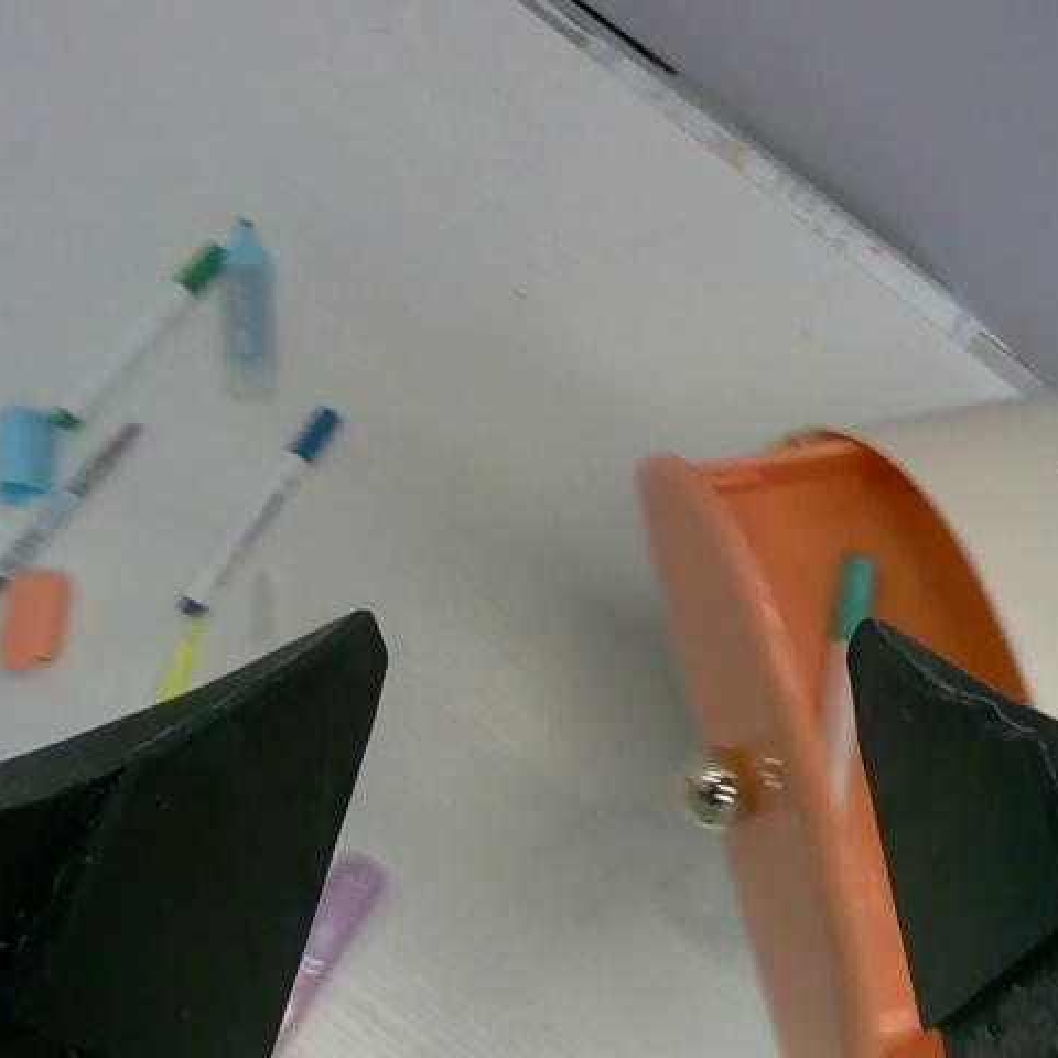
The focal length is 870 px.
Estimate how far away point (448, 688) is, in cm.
43.4
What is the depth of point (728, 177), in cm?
55.3
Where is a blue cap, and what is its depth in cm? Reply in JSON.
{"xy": [25, 452], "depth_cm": 40.2}
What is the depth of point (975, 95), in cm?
47.1
